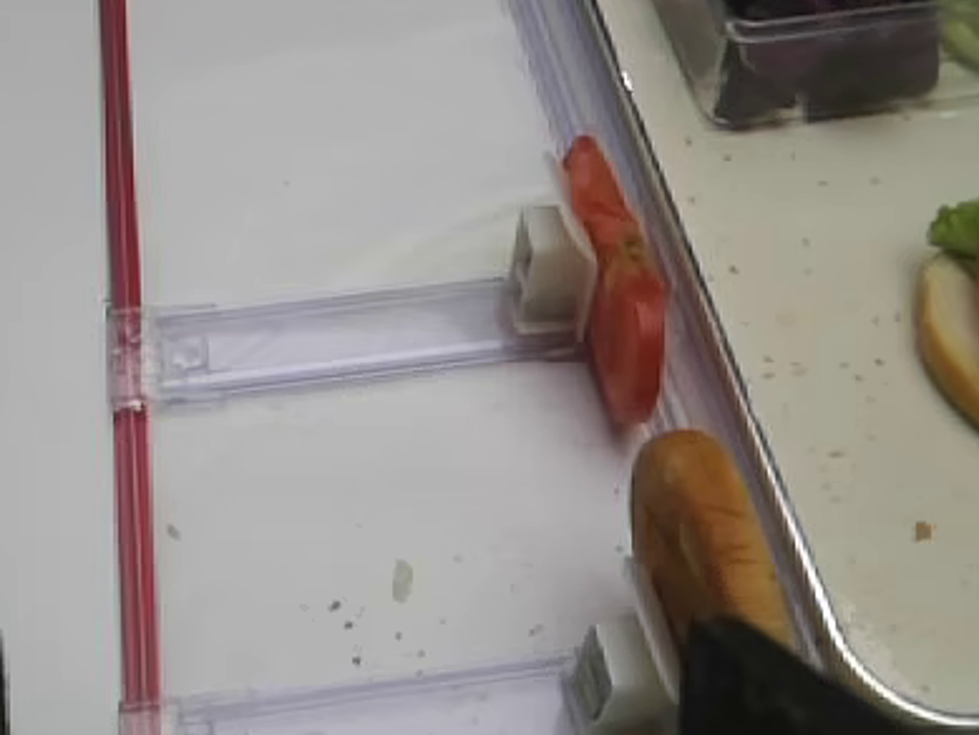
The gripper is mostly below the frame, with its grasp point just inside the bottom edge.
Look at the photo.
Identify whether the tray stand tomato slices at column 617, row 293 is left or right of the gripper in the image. Right!
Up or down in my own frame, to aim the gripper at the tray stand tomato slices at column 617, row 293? Shift down.
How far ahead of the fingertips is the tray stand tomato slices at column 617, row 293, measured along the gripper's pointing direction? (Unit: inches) Something like 9.6 in.
